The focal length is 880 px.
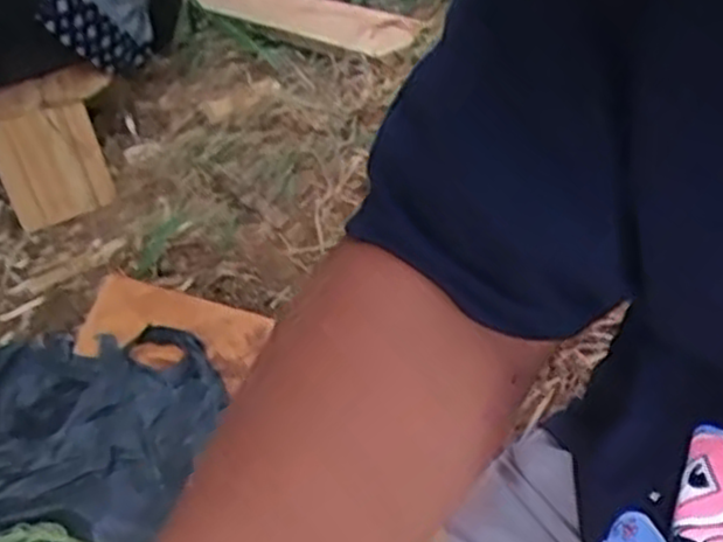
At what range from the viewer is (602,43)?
0.260 m

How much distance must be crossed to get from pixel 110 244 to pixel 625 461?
0.741 meters

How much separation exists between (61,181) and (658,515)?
0.882 m

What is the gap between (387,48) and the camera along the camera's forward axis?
3.455 feet

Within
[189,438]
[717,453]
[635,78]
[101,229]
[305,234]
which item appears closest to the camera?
[635,78]

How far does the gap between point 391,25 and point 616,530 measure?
87.6cm

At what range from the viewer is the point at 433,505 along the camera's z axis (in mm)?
336

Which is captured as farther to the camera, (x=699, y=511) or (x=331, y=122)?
(x=331, y=122)

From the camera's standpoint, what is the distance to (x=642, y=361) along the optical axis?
13.70 inches

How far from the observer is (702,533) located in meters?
0.279

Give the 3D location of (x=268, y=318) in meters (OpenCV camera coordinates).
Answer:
(-0.088, 0.045, 0.828)

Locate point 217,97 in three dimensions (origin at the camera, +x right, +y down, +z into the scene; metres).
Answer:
(-0.185, -0.224, 1.133)

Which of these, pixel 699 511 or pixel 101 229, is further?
pixel 101 229

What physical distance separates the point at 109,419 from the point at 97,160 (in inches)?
17.29

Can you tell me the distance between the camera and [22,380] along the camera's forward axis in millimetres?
767

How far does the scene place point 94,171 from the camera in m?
1.060

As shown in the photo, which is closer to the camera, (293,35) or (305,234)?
(305,234)

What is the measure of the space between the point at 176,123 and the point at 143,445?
21.05 inches

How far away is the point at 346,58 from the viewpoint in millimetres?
1045

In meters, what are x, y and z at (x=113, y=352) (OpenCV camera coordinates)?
(-0.215, 0.070, 0.758)

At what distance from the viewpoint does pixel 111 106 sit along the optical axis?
1.143 metres

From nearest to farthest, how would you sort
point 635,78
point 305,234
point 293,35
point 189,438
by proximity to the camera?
point 635,78
point 189,438
point 305,234
point 293,35

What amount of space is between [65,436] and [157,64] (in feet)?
2.188
